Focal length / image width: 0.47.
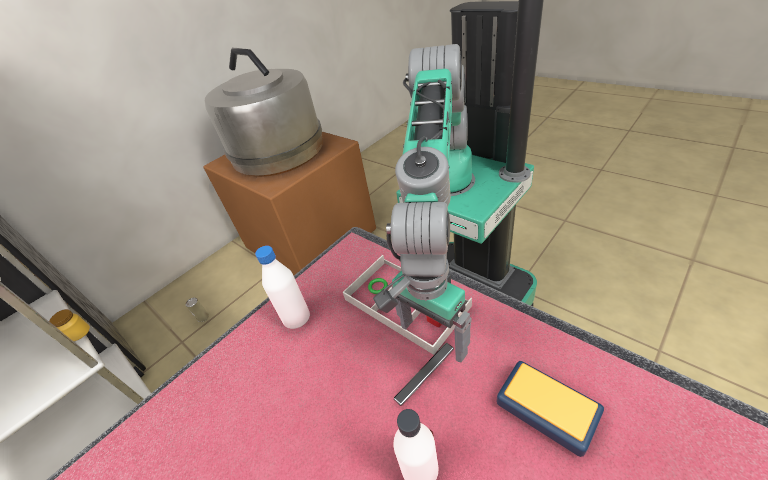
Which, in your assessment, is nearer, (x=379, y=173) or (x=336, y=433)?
(x=336, y=433)

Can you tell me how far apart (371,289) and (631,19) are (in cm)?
348.4

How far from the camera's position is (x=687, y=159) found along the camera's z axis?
2397 mm

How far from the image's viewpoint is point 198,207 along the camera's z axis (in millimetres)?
2216

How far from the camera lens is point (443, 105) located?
2.003ft

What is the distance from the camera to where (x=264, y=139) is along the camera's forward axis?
1.66m

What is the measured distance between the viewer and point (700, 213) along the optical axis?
202.9 centimetres

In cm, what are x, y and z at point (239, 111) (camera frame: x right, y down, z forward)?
(-60.8, -54.0, 157.7)

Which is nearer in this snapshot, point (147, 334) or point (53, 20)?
point (53, 20)

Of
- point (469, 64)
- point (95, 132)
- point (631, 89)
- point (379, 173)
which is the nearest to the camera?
point (469, 64)

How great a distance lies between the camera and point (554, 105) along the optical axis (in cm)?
322.7

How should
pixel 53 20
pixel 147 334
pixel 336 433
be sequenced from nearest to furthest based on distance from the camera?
pixel 336 433 < pixel 53 20 < pixel 147 334

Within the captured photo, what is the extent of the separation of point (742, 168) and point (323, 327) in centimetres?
275.7

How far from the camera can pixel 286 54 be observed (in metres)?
2.30

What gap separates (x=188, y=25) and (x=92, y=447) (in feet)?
6.19

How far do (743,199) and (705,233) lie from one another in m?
0.40

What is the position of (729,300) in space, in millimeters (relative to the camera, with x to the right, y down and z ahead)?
(1494, 262, 1622)

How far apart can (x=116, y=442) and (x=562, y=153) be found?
281.5cm

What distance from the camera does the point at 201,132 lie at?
2.08 metres

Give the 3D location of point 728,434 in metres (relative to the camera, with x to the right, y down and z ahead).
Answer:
(0.540, 0.305, 0.588)

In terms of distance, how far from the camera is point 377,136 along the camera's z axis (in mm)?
3201

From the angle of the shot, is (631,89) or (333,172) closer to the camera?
(333,172)

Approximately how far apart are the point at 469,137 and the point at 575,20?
116.44 inches
